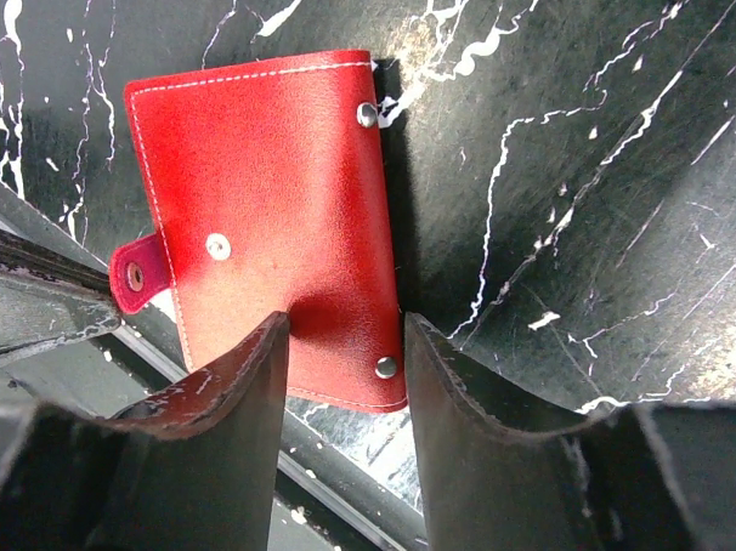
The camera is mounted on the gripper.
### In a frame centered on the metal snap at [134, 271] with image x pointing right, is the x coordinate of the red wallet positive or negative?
positive

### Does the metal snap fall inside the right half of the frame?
no

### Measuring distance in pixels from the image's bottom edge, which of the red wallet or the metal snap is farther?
the red wallet

